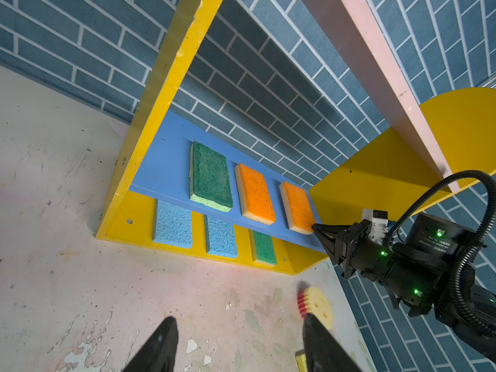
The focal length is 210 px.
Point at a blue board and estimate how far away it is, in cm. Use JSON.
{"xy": [160, 181], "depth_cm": 29.6}
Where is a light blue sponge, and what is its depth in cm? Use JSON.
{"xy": [172, 226], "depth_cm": 41.4}
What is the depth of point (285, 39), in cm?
46.7
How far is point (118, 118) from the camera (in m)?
0.528
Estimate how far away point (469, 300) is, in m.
0.255
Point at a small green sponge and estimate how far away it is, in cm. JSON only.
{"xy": [210, 176], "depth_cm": 34.3}
